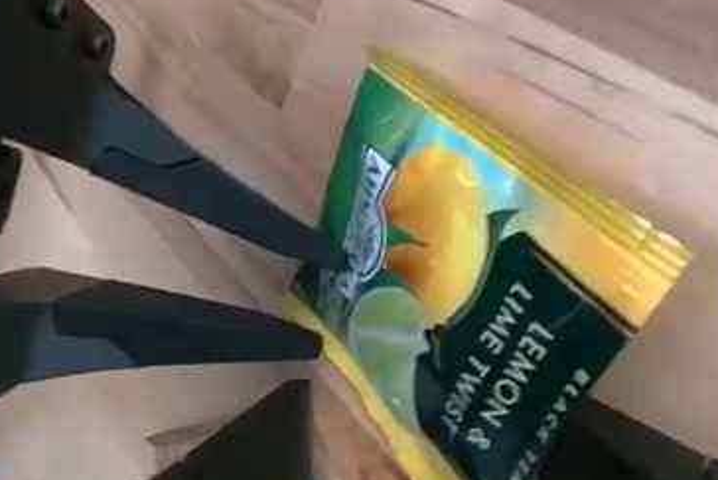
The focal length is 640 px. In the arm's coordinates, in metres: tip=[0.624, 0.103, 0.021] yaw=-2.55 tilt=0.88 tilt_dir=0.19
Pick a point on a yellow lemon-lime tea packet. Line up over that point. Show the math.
Yellow lemon-lime tea packet: pixel (507, 275)
Going straight down, the gripper lands at: (464, 394)
Error right in the image ≈ 0.009 m
Error up in the image ≈ 0.020 m
Image right, in the arm's axes = (cos(yaw), sin(yaw)) = (cos(-2.55), sin(-2.55)) = (-0.830, -0.558)
Image up, in the arm's axes = (-sin(yaw), cos(yaw)) = (0.558, -0.830)
Move = error right × image right + error up × image up = 0.009 × (-0.830, -0.558) + 0.020 × (0.558, -0.830) = (0.004, -0.022) m
Target = tip + move = (0.624, 0.103) + (0.004, -0.022) = (0.628, 0.081) m
Length of the move = √(0.004² + (-0.022)²) = 0.022 m
Lined up before moving (within 0.02 m)? 0.022 ≥ 0.02, so no
